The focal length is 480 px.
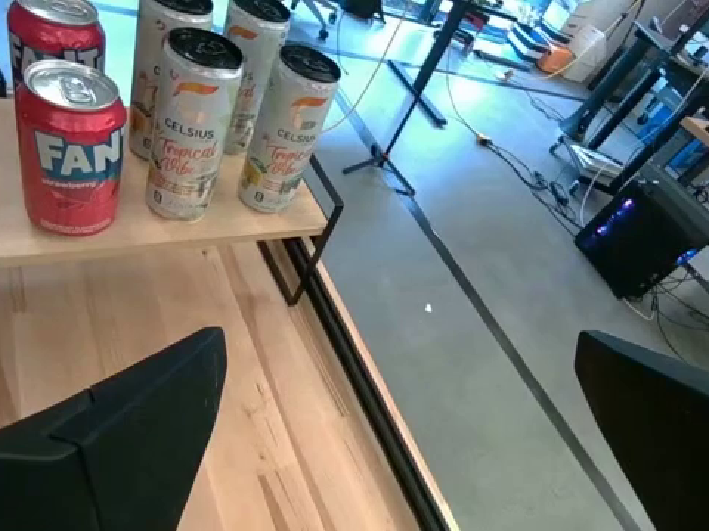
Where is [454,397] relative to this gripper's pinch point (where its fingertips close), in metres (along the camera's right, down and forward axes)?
(0.352, 0.465, 1.633)

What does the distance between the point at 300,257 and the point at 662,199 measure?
2.482 m

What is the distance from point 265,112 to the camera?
0.421m

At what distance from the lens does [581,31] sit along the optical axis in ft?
16.334

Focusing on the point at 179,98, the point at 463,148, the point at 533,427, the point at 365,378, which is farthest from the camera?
the point at 463,148

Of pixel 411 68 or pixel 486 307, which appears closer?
pixel 486 307

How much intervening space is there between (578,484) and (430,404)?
0.613 m

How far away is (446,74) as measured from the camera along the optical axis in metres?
3.947

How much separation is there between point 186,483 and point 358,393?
0.491 metres

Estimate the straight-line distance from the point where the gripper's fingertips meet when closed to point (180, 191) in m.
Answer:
0.352

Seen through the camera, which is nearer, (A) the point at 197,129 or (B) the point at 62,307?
(A) the point at 197,129

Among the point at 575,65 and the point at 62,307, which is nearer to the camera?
the point at 62,307

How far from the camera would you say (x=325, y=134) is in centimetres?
259.4

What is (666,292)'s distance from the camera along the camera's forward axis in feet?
9.493

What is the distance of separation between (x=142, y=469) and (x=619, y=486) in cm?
212.5

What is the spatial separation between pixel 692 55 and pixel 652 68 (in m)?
0.293

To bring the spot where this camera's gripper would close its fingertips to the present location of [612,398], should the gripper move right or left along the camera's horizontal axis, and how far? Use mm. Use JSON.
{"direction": "right", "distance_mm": 38}

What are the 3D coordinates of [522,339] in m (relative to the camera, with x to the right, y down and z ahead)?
(0.740, 0.329, 2.090)

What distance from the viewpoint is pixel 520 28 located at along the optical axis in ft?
16.528

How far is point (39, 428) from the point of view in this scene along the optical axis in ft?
0.205

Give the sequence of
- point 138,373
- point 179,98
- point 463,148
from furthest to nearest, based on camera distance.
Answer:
point 463,148 > point 179,98 > point 138,373

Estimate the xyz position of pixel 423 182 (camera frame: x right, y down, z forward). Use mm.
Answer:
(383, -463, 2655)

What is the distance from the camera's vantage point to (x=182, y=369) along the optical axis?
8.4 cm

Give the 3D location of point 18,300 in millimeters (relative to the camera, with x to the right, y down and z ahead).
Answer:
(-338, 35, 486)

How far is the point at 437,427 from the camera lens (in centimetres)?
163.0

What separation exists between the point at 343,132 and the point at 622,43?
3.967 meters

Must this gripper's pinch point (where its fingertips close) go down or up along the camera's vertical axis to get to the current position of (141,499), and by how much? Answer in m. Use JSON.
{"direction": "down", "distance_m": 0.017}
